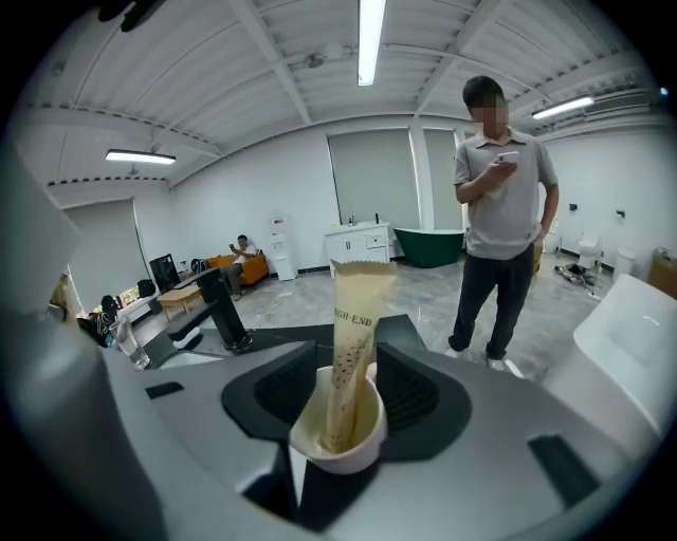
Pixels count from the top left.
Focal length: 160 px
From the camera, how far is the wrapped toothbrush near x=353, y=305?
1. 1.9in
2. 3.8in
2
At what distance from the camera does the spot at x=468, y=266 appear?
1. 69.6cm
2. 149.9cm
1
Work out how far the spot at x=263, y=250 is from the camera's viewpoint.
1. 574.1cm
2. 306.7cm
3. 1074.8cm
2
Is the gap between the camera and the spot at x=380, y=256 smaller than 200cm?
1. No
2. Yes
1
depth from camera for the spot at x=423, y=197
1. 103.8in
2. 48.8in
1
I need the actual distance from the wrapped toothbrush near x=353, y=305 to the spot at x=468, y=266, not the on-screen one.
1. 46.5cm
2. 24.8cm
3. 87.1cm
3
